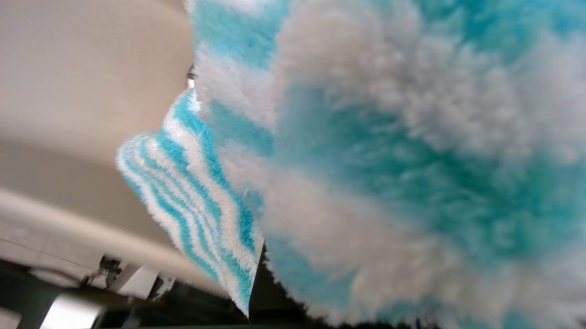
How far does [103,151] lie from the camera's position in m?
0.390

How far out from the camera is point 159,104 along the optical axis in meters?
0.414

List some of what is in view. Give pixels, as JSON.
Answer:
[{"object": "towel", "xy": [375, 155]}]

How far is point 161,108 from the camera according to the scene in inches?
16.29
